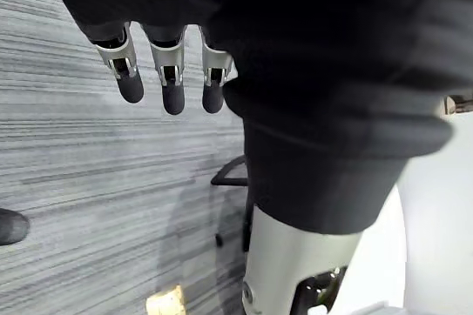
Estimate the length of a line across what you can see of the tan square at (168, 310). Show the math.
Physical span ≈ 11.3 cm
Edges: (147, 314), (186, 308)
Span in the image = √((186 − 147)² + (314 − 308)²) = 39 px
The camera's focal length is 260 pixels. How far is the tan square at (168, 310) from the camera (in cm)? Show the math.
Distance = focal length × physical span ÷ span in the image = 260 × 11.3 ÷ 39 = 75.3 cm
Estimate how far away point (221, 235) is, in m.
0.864
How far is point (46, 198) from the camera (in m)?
0.541
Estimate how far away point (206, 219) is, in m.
0.822
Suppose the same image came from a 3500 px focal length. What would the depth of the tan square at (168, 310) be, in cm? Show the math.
Distance = focal length × physical span ÷ span in the image = 3500 × 11.3 ÷ 39 = 1014.1 cm
